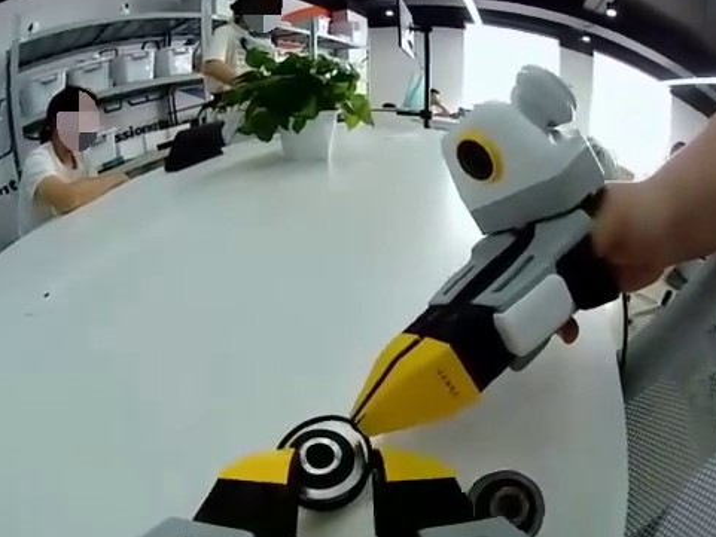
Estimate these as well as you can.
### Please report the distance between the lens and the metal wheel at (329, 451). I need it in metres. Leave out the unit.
0.120

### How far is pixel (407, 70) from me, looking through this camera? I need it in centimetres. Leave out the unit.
444.1

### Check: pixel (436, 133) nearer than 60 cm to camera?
No

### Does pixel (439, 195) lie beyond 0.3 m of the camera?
Yes

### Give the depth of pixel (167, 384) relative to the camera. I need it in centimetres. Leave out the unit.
16.9

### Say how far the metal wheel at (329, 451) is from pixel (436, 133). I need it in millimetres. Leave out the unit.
1639

